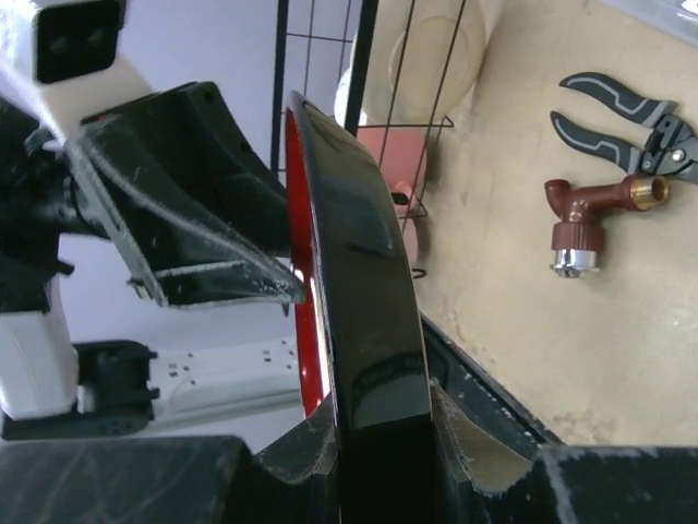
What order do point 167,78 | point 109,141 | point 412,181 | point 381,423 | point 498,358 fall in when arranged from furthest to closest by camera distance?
point 167,78
point 412,181
point 498,358
point 109,141
point 381,423

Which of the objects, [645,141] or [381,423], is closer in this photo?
[381,423]

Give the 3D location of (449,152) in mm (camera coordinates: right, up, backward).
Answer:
(122, 131, -560)

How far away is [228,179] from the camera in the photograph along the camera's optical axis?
0.27 m

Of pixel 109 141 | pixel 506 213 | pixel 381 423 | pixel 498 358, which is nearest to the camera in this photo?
pixel 381 423

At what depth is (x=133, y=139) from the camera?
23.2 centimetres

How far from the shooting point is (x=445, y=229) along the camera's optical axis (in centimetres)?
58.6

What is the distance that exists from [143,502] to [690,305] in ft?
1.16

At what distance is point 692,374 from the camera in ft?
0.96

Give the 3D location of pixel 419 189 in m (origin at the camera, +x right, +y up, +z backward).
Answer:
(0.090, 0.091, -0.592)

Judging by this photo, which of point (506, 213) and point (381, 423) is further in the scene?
point (506, 213)

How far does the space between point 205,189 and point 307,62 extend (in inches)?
22.45

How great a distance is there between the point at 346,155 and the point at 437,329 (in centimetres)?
53.3

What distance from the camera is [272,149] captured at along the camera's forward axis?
78.6 cm

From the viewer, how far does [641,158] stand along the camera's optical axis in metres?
0.31

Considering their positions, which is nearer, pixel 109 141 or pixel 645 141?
pixel 109 141

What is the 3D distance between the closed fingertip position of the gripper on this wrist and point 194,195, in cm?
17.5

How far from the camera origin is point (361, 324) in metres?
0.10

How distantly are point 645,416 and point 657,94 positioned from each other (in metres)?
0.23

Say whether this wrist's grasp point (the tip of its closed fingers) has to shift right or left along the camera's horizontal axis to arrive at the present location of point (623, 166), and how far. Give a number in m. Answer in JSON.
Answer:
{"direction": "right", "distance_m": 0.183}

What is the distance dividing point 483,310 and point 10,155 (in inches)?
16.87

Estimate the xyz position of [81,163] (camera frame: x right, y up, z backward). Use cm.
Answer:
(-12.2, 4.5, -23.1)

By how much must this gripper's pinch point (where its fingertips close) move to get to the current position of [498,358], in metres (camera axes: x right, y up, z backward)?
(0.150, -0.067, -0.355)

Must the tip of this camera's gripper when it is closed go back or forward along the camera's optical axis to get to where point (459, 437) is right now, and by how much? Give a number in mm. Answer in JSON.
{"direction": "back", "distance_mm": 57}

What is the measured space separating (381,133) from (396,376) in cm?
41.2

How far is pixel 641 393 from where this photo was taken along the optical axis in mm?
331

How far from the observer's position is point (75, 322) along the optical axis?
821 millimetres
